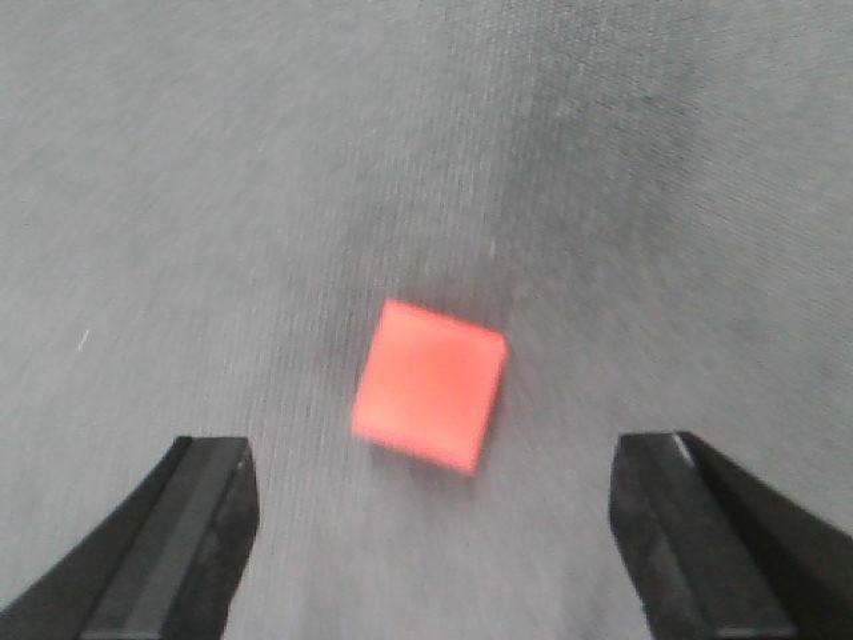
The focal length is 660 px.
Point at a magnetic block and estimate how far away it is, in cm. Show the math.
Pixel: (431, 376)
Edges: (366, 366), (491, 405)
Apparent span = √((491 − 366)² + (405 − 366)²) = 131 px
Physical span ≈ 3.5 cm
Depth = focal length × physical span ÷ apparent span = 660 × 3.5 ÷ 131 = 17.6 cm
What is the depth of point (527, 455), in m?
0.208
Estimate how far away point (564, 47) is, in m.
0.211
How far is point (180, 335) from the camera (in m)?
0.218
